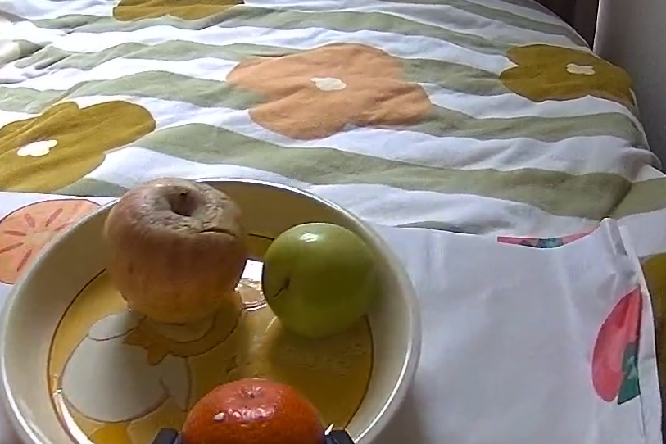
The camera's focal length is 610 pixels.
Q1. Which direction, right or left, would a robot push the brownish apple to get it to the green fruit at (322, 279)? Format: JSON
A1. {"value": "right"}

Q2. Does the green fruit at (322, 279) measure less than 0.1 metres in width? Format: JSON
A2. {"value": true}

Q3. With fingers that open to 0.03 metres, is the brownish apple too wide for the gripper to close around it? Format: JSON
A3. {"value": true}

